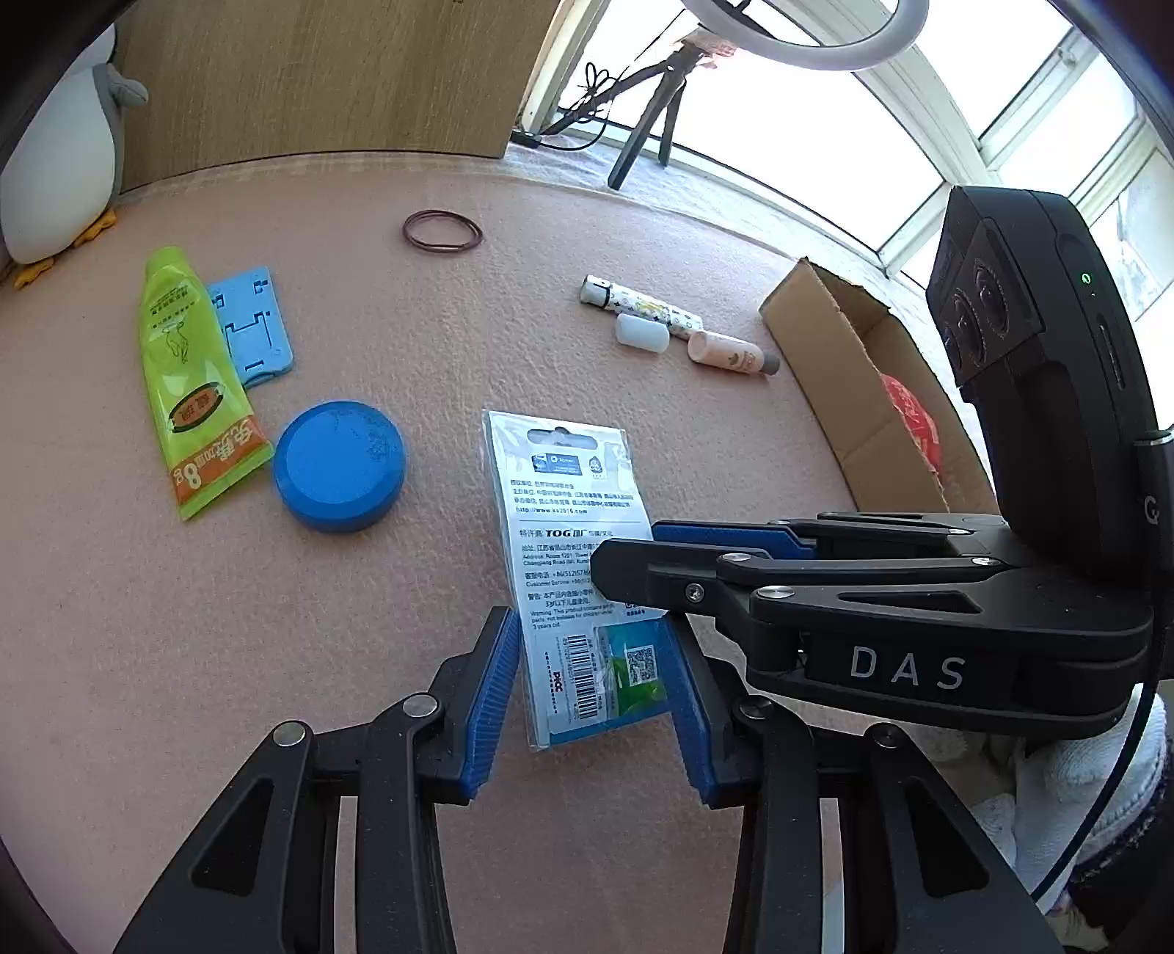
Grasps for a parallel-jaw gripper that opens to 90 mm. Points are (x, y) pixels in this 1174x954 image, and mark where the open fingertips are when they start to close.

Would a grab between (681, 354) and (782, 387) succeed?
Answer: No

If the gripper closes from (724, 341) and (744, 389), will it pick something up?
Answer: Yes

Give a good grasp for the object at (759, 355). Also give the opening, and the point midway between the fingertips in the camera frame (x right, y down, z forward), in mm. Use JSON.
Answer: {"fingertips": [[679, 343], [780, 381]], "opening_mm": 88, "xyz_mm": [95, -91, 278]}

